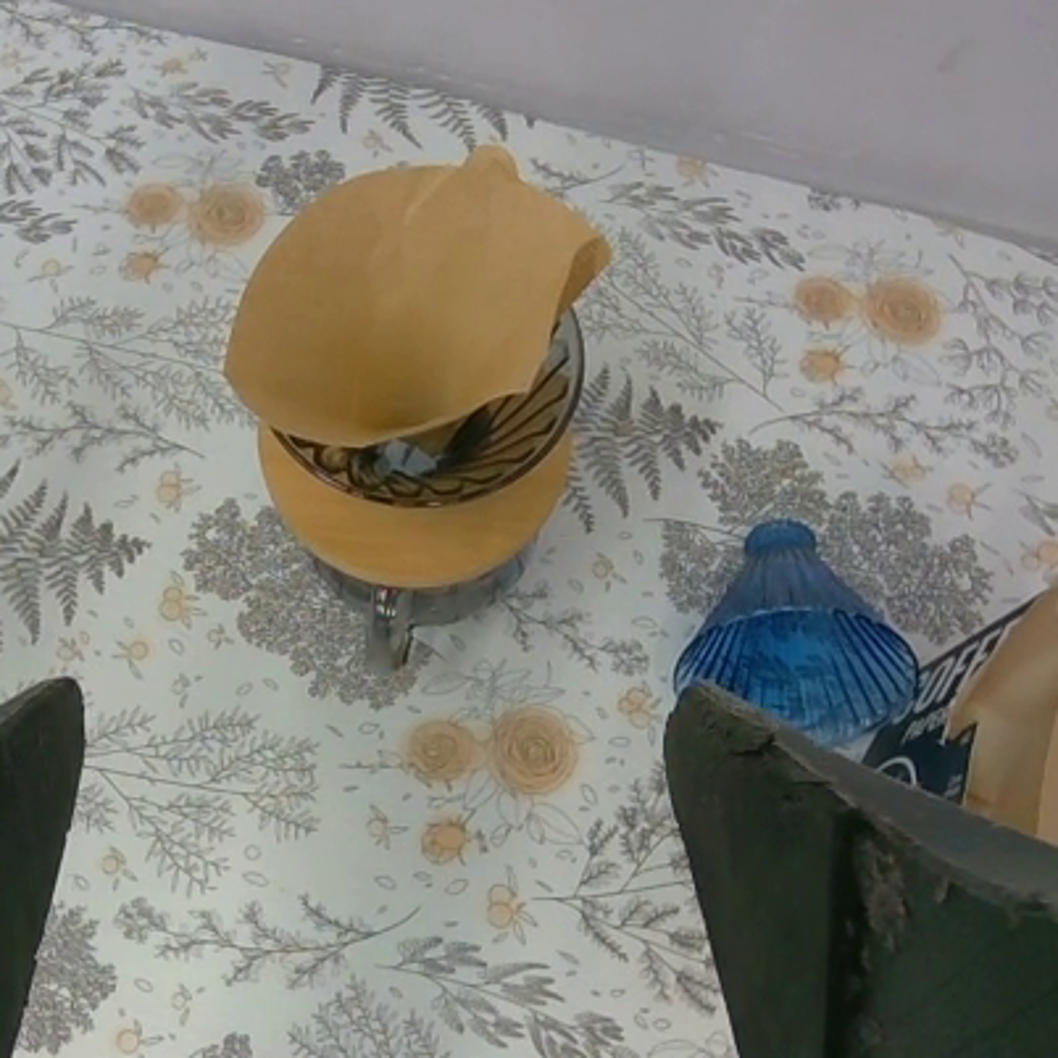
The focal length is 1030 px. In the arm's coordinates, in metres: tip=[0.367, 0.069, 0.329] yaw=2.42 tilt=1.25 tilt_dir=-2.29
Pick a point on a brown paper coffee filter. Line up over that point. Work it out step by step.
Brown paper coffee filter: at (403, 306)
Going straight down, the gripper lands at: (387, 888)
Error right in the image ≈ 0.010 m
Error up in the image ≈ 0.186 m
Image right, in the arm's axes = (cos(yaw), sin(yaw)) = (cos(2.42), sin(2.42)) = (-0.751, 0.661)
Image up, in the arm's axes = (-sin(yaw), cos(yaw)) = (-0.661, -0.751)
Move = error right * image right + error up * image up = 0.010 * (-0.751, 0.661) + 0.186 * (-0.661, -0.751) = (-0.130, -0.133) m
Target = tip + move = (0.367, 0.069) + (-0.130, -0.133) = (0.237, -0.064) m
Distance to move = sqrt((-0.130)^2 + (-0.133)^2) = 0.186 m
Lined up already (within 0.02 m)? 0.186 >= 0.02, so no
